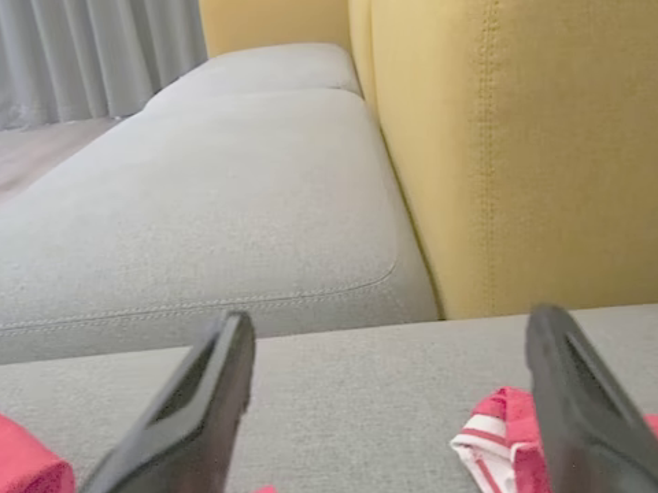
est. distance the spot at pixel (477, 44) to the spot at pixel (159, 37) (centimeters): 347
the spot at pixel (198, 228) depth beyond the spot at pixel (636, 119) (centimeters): 22
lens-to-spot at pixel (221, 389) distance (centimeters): 9
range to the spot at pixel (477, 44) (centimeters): 50
